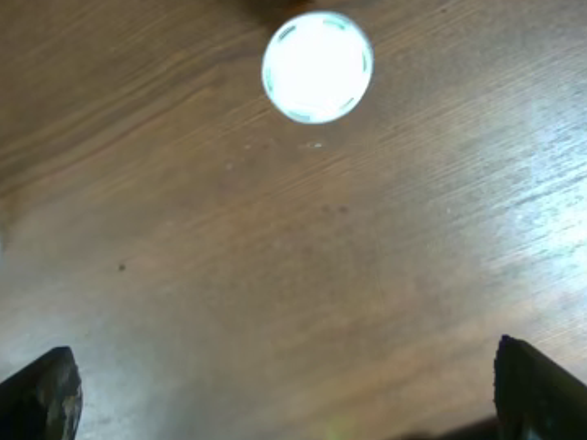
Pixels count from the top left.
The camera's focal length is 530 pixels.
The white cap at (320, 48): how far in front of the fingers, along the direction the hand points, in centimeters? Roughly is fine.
roughly 9 cm

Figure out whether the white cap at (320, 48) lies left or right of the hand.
right

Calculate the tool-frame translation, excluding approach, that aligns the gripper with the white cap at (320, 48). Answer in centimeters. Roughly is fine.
right: 2 cm; up: 4 cm

